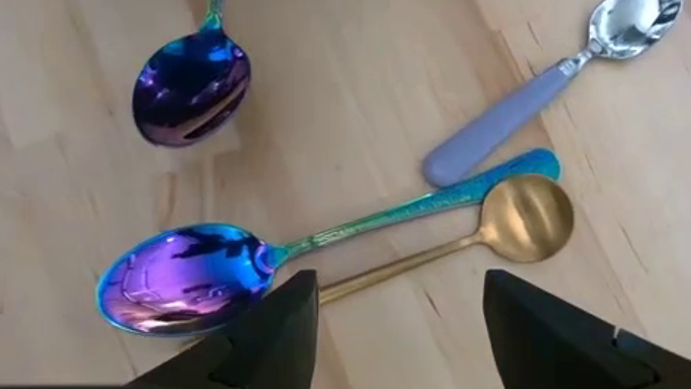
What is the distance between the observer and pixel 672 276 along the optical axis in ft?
0.718

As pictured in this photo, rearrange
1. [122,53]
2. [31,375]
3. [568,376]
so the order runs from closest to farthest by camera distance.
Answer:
1. [568,376]
2. [31,375]
3. [122,53]

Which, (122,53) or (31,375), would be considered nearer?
(31,375)

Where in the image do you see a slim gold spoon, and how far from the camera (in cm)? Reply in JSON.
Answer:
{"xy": [486, 237], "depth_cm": 21.3}

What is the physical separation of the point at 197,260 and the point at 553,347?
137mm

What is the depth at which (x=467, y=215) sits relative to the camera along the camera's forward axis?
0.219 meters

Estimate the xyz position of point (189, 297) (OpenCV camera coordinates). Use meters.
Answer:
(-0.057, 0.038, 0.178)

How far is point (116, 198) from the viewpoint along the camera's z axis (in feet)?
0.687

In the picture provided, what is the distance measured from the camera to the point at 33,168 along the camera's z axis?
21.0 centimetres

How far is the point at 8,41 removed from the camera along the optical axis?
0.223 meters

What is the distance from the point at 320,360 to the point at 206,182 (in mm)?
92

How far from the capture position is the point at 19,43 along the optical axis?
0.733 feet

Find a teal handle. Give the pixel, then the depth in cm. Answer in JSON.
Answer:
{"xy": [282, 256], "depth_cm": 20.6}

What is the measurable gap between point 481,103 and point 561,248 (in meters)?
0.079

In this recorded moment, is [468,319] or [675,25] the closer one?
[468,319]

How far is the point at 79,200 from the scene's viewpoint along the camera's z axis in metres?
0.208

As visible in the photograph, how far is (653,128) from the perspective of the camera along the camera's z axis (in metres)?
0.237

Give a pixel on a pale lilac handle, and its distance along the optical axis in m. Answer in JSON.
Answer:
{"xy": [502, 125], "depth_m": 0.224}

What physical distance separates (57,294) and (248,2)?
6.18 inches

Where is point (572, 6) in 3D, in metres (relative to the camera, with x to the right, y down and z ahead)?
(0.121, -0.100, 0.251)
